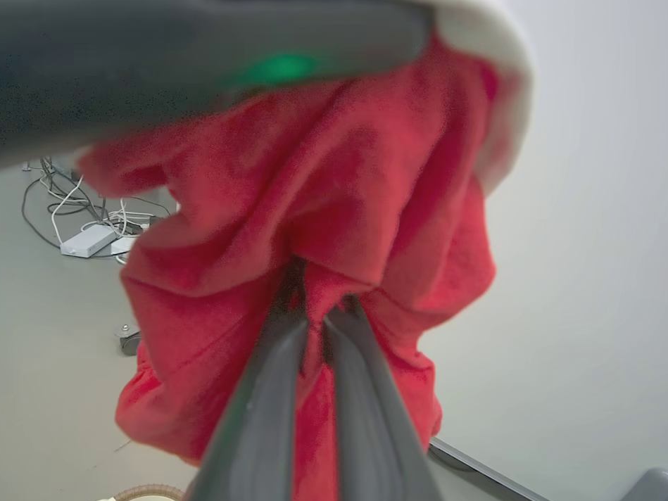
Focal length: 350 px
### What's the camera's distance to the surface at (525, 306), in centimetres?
That's 53.2 centimetres.

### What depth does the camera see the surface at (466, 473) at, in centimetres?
Estimated at 71.7 centimetres.

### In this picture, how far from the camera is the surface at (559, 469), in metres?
Maybe 0.575 metres.

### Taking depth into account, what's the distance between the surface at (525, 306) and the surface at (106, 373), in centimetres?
Roughly 82.0 centimetres in a straight line.

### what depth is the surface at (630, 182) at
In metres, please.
0.435 metres from the camera.

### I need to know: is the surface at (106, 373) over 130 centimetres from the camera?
no

